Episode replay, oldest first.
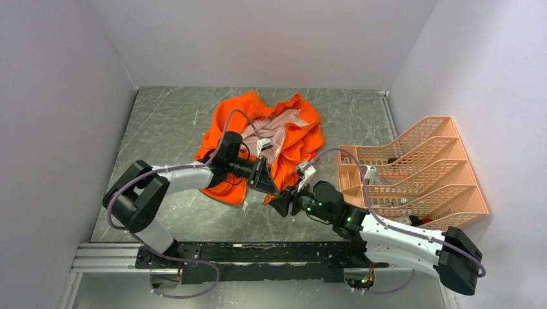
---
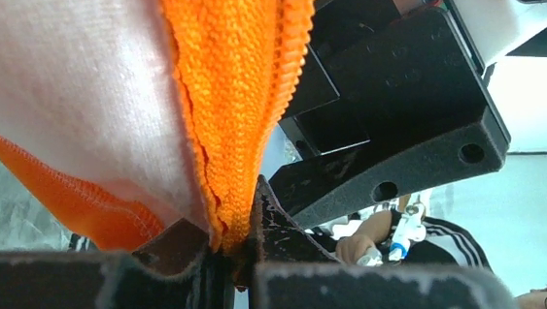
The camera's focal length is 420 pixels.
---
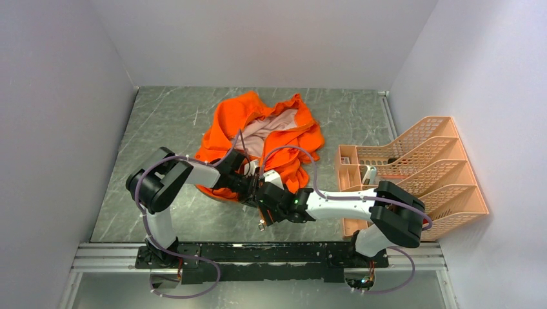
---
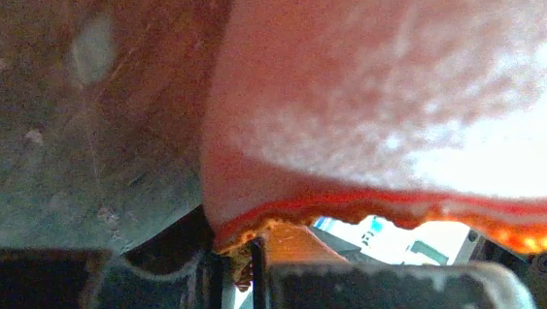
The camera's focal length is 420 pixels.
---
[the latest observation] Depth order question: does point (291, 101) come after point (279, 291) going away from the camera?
yes
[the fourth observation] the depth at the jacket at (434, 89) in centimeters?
approx. 9.2 centimetres
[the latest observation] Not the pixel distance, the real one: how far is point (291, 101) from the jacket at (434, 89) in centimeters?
approx. 3.2 centimetres
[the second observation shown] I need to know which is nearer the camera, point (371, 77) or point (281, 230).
point (281, 230)
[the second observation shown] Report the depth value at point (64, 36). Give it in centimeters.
approx. 7.5 centimetres
